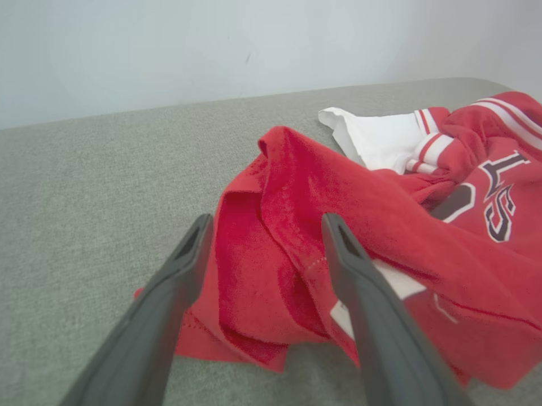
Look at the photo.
The z-distance from the camera to pixel (364, 31) is 51.1 centimeters.
From the camera's viewpoint, the closer of pixel (82, 317) and pixel (75, 216) is pixel (82, 317).
Seen from the camera, pixel (381, 95) lies at a depth of 37.9 centimeters.
When pixel (71, 232) and pixel (324, 371) are compared by distance to the camera, the closer is pixel (324, 371).
